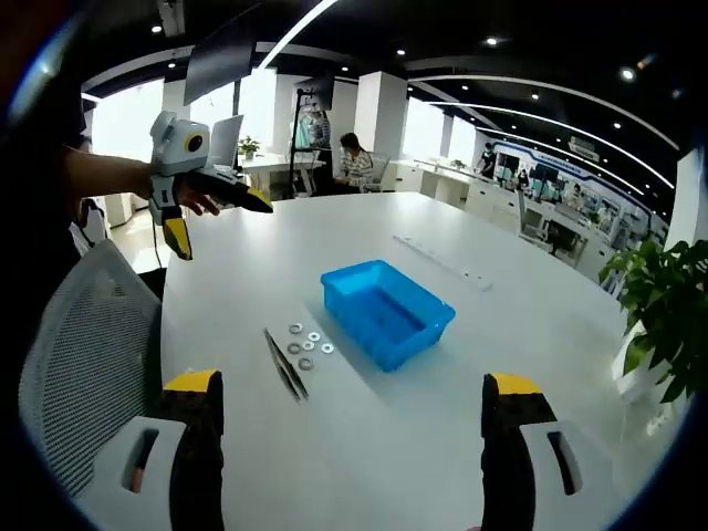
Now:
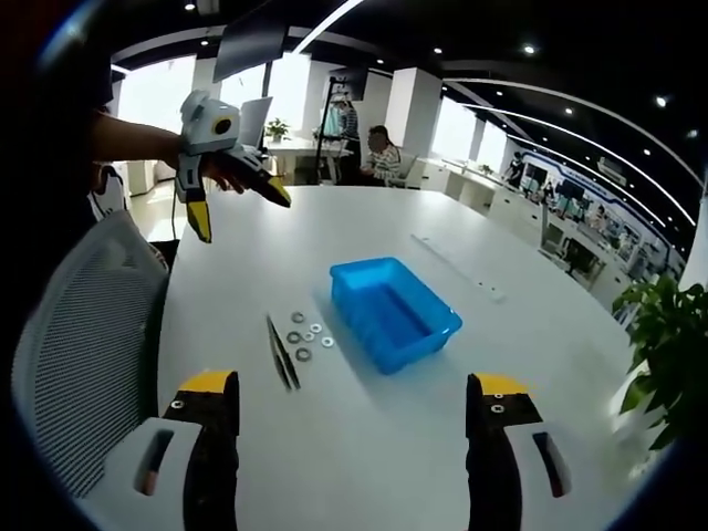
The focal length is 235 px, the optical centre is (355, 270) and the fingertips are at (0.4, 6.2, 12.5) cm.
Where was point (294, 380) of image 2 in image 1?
[302, 389]
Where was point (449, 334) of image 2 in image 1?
[444, 325]
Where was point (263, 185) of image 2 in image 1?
[242, 196]
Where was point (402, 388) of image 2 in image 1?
[404, 383]
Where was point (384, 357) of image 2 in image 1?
[384, 356]
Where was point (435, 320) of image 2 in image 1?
[428, 314]
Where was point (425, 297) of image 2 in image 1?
[416, 293]
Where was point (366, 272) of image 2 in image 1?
[356, 277]
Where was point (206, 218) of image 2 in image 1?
[184, 234]
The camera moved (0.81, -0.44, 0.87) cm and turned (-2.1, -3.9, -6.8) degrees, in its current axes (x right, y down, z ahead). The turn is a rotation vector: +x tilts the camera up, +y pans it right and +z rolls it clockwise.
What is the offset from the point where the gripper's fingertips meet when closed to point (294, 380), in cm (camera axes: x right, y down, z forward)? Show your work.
In image 1: (302, 389)
Lens distortion: too large to triangulate
Depth ≈ 23.3 cm
Right of the camera ≈ -6.7 cm
Down from the camera ≈ 12.2 cm
Offset = (right, down, depth) - fingertips = (-6.7, 12.2, 23.3) - (0.4, 6.2, 12.5) = (-7.1, 6.0, 10.8) cm
Is that point where the fingertips would close? no
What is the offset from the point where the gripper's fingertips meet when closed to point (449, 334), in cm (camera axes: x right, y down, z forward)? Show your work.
In image 1: (444, 325)
Lens distortion: small
With the camera's turn undone = (444, 325) rotated by (2.1, 3.9, 6.8) degrees = (455, 329)
Shift in x = 455 - 449 = 6 px, too small to triangulate
Depth ≈ 26.1 cm
Right of the camera ≈ 11.4 cm
Down from the camera ≈ 7.8 cm
Offset = (right, down, depth) - fingertips = (11.4, 7.8, 26.1) - (0.4, 6.2, 12.5) = (11.0, 1.6, 13.6) cm
Is that point where the fingertips would close? no
